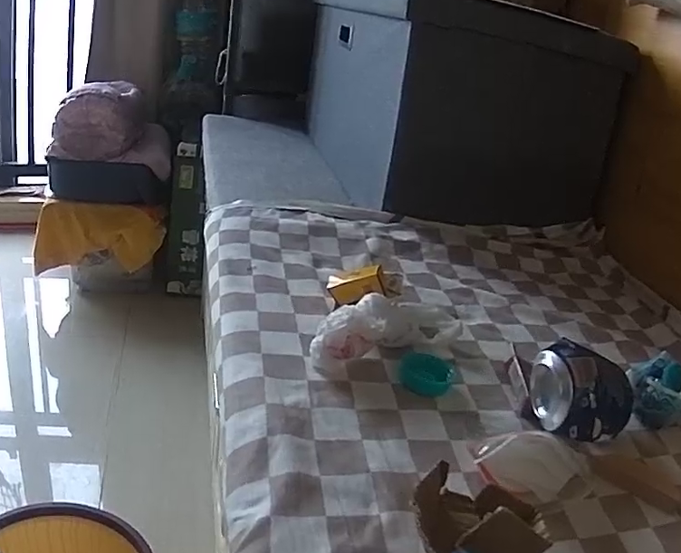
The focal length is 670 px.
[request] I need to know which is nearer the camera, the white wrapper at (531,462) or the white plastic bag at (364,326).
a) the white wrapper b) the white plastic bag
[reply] a) the white wrapper
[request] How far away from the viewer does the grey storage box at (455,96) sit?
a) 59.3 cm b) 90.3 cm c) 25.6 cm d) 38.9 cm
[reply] b) 90.3 cm
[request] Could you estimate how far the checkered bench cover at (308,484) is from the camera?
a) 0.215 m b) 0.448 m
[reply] b) 0.448 m
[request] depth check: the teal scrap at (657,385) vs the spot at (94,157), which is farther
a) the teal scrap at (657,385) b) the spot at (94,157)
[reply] b) the spot at (94,157)
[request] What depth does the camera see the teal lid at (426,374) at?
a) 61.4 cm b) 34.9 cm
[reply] a) 61.4 cm
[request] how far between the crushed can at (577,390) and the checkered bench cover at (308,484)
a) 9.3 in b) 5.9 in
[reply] a) 9.3 in
